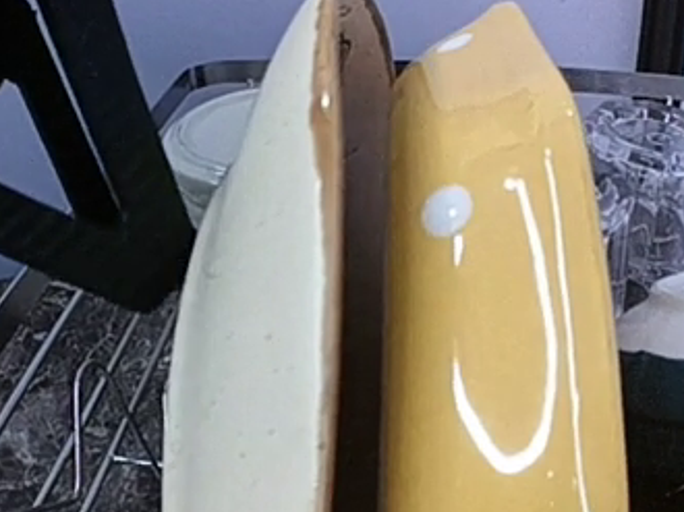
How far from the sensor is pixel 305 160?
0.259 ft

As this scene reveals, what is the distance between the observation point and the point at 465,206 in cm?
8.1

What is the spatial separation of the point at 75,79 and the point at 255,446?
6.3 cm

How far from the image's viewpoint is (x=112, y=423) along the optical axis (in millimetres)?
305

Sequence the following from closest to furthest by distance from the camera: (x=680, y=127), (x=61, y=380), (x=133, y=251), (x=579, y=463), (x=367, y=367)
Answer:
(x=579, y=463) < (x=367, y=367) < (x=133, y=251) < (x=680, y=127) < (x=61, y=380)

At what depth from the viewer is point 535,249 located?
7.6 centimetres

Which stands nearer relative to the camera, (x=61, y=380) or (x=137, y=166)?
(x=137, y=166)

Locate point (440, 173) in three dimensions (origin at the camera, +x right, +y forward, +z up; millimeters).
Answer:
(12, 85, 10)

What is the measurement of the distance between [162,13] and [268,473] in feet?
1.253

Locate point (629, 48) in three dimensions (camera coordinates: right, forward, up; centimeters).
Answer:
(22.8, 51.3, 15.8)

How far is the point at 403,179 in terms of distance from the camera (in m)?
0.090

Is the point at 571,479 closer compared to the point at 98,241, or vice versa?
the point at 571,479

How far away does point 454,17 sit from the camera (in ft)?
1.508

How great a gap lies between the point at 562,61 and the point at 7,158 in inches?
15.59

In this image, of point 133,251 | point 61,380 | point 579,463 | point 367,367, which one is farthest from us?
point 61,380

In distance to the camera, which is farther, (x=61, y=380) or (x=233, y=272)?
(x=61, y=380)

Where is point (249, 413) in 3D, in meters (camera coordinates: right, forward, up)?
(-0.010, 0.075, -0.017)

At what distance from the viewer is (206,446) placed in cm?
7.9

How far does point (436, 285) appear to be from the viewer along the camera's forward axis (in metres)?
0.081

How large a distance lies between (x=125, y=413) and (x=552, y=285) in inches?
10.80

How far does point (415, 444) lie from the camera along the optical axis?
79mm

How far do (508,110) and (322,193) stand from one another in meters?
0.026

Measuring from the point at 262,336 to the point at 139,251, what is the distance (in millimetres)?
44
